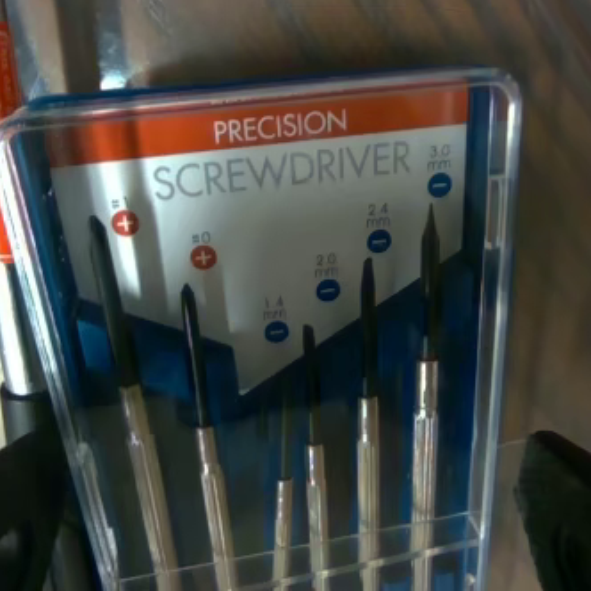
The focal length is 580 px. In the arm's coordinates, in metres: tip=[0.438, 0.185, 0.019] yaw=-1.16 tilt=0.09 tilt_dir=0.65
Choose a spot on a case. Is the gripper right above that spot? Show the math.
Case: at (253, 184)
Where the gripper would land: (285, 480)
Gap right in the picture ≈ -0.004 m
Gap up in the picture ≈ 0.049 m
Picture right, in the arm's axes = (cos(yaw), sin(yaw)) = (cos(-1.16), sin(-1.16)) = (0.399, -0.917)
Picture up, in the arm's axes = (-sin(yaw), cos(yaw)) = (0.917, 0.399)
Move = gap right × picture right + gap up × picture up = -0.004 × (0.399, -0.917) + 0.049 × (0.917, 0.399) = (0.043, 0.023) m
Target = tip + move = (0.438, 0.185) + (0.043, 0.023) = (0.481, 0.208) m
Length of the move = √(0.043² + 0.023²) = 0.049 m
Lined up (within 0.02 m)? 0.049 ≥ 0.02, so no
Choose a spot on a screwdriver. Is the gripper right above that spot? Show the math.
Screwdriver: at (214, 493)
Where the gripper would land: (285, 480)
Gap right in the picture ≈ -0.011 m
Gap up in the picture ≈ -0.001 m
Picture right, in the arm's axes = (cos(yaw), sin(yaw)) = (cos(-1.16), sin(-1.16)) = (0.399, -0.917)
Picture up, in the arm's axes = (-sin(yaw), cos(yaw)) = (0.917, 0.399)
Move = gap right × picture right + gap up × picture up = -0.011 × (0.399, -0.917) + (-0.001) × (0.917, 0.399) = (-0.005, 0.010) m
Target = tip + move = (0.438, 0.185) + (-0.005, 0.010) = (0.433, 0.195) m
Length of the move = √((-0.005)² + 0.010²) = 0.011 m
Lined up (within 0.02 m)? 0.011 < 0.02, so yes
